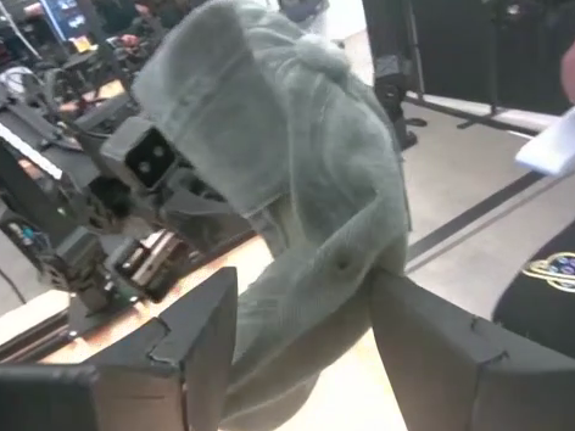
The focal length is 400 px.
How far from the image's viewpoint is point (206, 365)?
0.071m

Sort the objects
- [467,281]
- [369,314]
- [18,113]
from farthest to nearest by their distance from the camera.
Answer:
[467,281] → [18,113] → [369,314]

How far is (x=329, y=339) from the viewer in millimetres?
107

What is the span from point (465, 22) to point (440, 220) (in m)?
1.174

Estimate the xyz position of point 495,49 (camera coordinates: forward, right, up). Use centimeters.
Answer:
(210.6, 108.6, 87.2)

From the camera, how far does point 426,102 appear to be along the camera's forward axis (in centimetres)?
269.9

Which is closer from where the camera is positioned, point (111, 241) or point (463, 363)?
point (463, 363)

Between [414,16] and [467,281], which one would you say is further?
[414,16]

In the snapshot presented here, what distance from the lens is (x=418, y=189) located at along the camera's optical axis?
6.561ft

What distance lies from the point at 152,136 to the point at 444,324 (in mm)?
287

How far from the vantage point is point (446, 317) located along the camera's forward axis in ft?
0.249

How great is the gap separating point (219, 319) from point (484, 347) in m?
0.048

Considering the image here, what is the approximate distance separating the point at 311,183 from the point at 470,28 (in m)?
2.483

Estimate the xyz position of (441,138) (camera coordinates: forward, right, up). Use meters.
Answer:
(2.305, 0.883, 0.445)

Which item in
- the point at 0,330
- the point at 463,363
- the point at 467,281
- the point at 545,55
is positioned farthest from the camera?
the point at 545,55

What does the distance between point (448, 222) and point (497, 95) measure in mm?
987

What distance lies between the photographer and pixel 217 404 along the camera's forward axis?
8.2 centimetres

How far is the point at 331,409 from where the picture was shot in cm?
41.4

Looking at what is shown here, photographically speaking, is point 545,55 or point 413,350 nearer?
point 413,350

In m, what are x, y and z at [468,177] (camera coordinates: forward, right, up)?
(1.958, 0.879, 0.187)

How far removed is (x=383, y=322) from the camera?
0.095m

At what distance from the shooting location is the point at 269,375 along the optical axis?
0.354 feet

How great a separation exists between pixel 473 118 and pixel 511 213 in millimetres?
897
